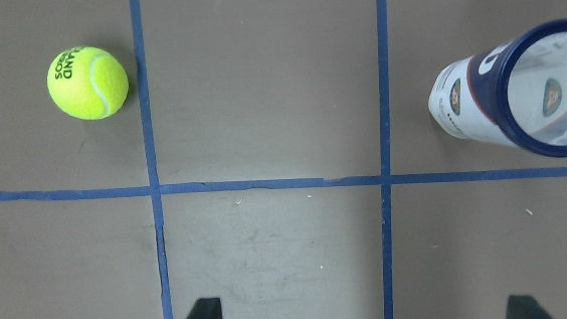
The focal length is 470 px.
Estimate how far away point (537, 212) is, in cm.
49.0
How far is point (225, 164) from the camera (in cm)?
48.4
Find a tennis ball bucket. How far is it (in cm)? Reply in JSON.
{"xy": [550, 92], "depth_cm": 31.1}
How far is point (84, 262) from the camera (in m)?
0.504
